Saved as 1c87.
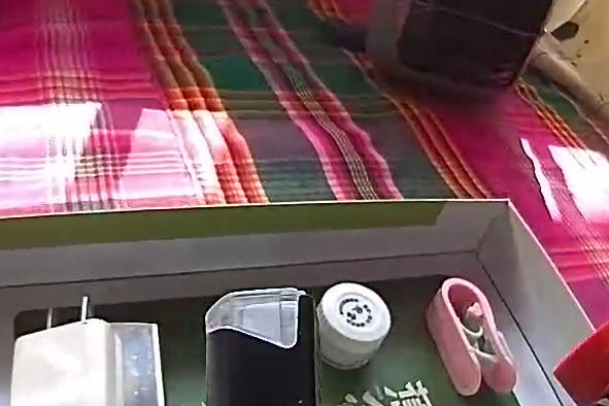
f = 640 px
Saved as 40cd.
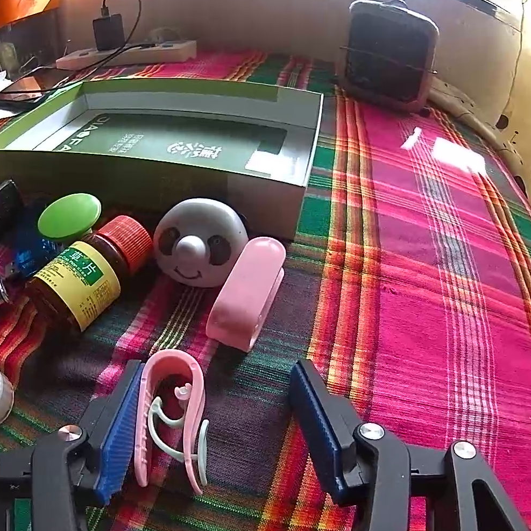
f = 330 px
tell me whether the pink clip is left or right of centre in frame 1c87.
right
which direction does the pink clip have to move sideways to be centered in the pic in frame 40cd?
right
